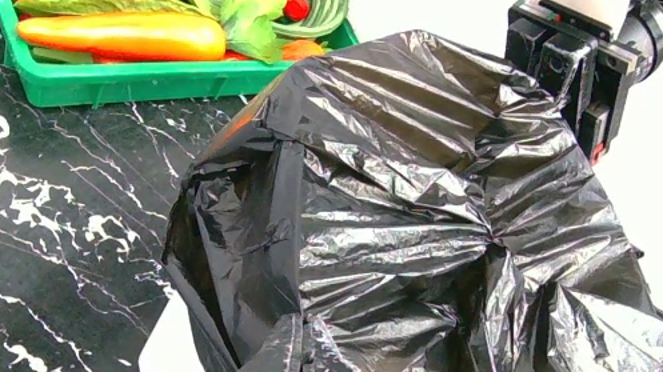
Question: Can you tell me whether the orange vegetable near (162, 36) or the trash bag near (404, 198) is closer to the camera? Use a full sentence.
Answer: Of the orange vegetable near (162, 36) and the trash bag near (404, 198), the camera is closer to the trash bag.

Question: Set the gripper width for the orange vegetable near (162, 36): how wide is it? Use a full sentence.
Answer: To grasp the orange vegetable near (162, 36), the gripper must open about 3.7 cm.

Question: From end to end, how long is the orange vegetable near (162, 36)? Use a full sentence.
Answer: Measured end to end, the orange vegetable near (162, 36) is approximately 17.1 cm.

Question: Checking: how far is the green leaf near (106, 3) from my camera right now? Use a full sentence.
Answer: The camera is separated from the green leaf near (106, 3) by 43.1 cm.

